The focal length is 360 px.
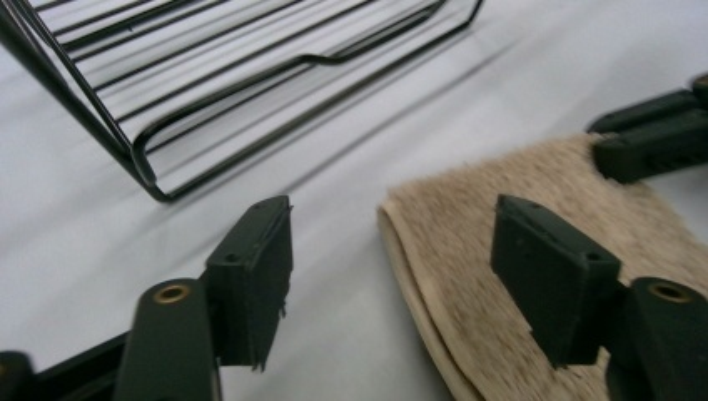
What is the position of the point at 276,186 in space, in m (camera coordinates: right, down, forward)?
(-0.034, -0.006, 0.158)

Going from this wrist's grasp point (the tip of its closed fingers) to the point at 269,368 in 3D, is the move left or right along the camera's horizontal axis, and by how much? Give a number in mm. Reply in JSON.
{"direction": "left", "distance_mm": 39}

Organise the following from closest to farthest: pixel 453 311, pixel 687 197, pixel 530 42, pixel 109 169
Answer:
pixel 453 311
pixel 109 169
pixel 687 197
pixel 530 42

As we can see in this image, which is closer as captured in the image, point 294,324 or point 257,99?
point 294,324

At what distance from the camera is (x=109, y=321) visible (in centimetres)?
12.8

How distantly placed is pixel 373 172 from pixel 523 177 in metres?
0.062

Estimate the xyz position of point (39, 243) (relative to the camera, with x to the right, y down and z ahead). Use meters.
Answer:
(-0.120, 0.016, 0.137)

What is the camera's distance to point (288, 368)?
0.415ft

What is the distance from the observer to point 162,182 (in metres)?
0.153

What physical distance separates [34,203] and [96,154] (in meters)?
0.029

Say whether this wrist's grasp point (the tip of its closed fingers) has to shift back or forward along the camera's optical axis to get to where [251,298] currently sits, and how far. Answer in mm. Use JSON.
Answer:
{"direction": "back", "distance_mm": 41}

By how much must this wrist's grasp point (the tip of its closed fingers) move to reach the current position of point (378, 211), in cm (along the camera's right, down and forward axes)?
(0.0, -0.3, 3.0)

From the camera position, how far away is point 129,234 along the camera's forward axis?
0.142 m

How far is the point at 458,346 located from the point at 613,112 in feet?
0.443

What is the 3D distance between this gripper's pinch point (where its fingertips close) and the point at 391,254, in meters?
0.030

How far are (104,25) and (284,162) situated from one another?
12.8 cm

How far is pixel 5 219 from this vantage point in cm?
14.0

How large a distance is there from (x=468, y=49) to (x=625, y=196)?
4.46 inches

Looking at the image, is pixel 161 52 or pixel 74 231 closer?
pixel 74 231

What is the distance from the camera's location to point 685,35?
9.21 inches

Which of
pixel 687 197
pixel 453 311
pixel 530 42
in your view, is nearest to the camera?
pixel 453 311

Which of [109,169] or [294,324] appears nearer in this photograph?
[294,324]

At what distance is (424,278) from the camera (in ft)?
0.431

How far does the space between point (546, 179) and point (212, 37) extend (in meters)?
0.179

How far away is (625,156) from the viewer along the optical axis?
149mm

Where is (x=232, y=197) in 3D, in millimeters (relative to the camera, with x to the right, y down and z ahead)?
(-51, -1, 153)

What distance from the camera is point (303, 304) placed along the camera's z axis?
13.7 centimetres
